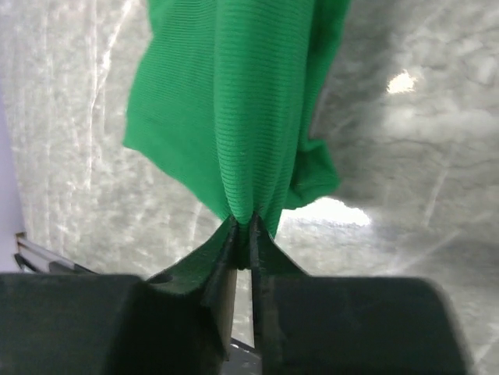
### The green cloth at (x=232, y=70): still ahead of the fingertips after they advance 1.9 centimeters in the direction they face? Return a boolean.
True

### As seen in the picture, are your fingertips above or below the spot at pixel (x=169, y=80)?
Below

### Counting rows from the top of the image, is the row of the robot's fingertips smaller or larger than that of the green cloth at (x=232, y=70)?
Larger

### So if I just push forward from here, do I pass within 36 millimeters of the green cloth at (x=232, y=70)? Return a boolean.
False

